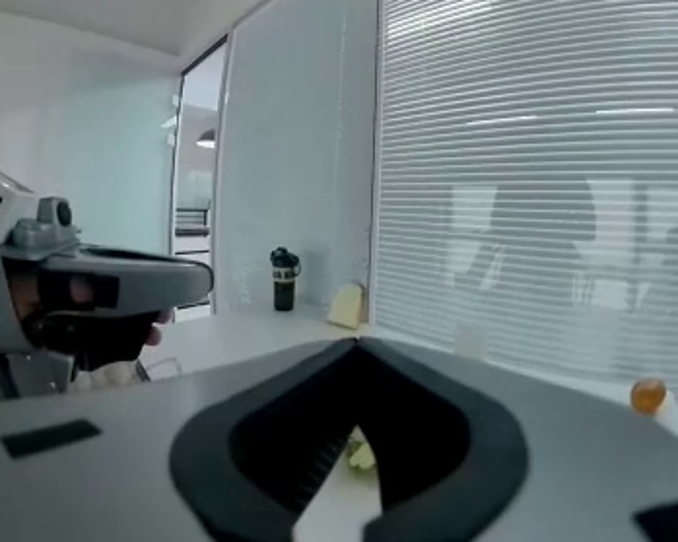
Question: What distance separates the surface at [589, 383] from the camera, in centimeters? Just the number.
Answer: 54.0

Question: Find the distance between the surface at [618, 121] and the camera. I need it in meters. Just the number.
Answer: 0.414

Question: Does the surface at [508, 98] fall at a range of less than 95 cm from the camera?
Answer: yes

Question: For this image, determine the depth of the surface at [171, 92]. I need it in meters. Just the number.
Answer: 2.000

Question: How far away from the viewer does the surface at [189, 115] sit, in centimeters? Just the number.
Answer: 216.5

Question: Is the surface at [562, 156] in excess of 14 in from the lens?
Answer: yes

